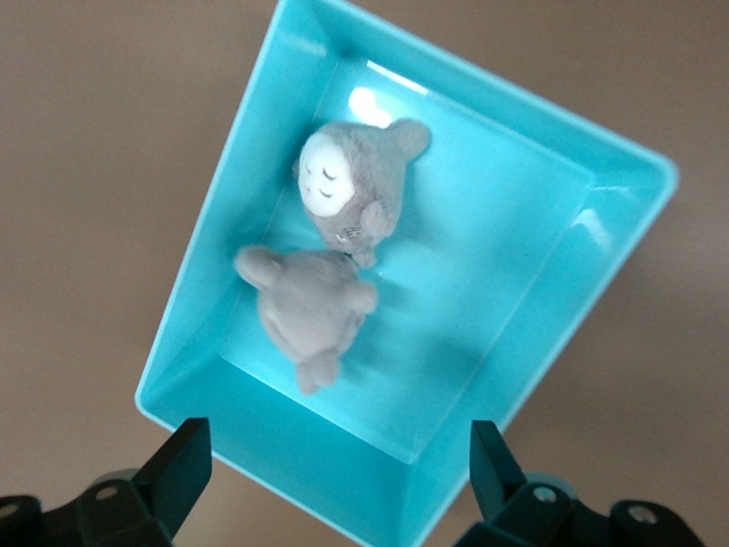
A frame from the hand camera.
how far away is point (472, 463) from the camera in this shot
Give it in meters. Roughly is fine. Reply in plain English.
It's about 0.15 m away.

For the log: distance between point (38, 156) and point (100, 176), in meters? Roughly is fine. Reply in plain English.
Close to 0.07 m.

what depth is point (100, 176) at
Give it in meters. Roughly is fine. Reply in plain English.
0.41 m or so.

